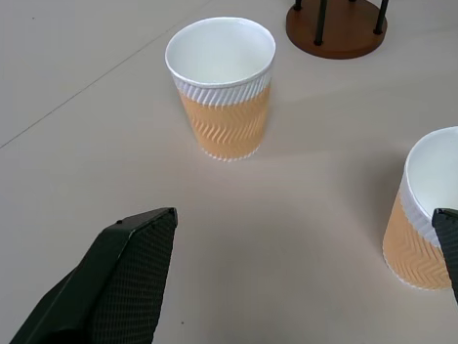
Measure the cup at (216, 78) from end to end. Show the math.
Real span ≈ 9.7 cm
Opposite edges: (207, 153), (224, 17)
Apparent span = √((224 − 207)² + (153 − 17)²) = 137 px
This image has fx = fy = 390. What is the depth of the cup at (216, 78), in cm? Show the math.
Depth = focal length × real span / apparent span = 390 × 9.7 / 137 = 27.6 cm
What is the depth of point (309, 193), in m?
0.29
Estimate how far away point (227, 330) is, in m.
0.23
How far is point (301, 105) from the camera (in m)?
0.34
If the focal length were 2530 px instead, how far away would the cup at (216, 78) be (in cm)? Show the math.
Depth = focal length × real span / apparent span = 2530 × 9.7 / 137 = 179.1 cm
